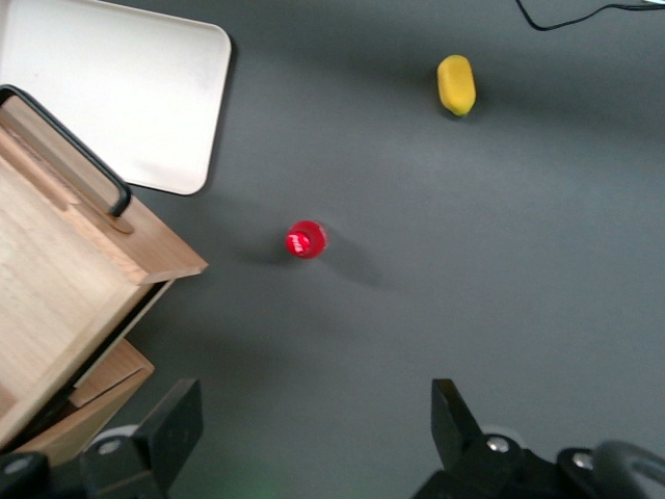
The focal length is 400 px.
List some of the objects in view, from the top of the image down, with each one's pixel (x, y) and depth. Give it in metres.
1. yellow toy: [455, 78]; 0.575 m
2. white tray: [142, 89]; 0.639 m
3. red bottle: [306, 239]; 0.460 m
4. wooden drawer box: [82, 259]; 0.448 m
5. wooden drawer box: [102, 393]; 0.546 m

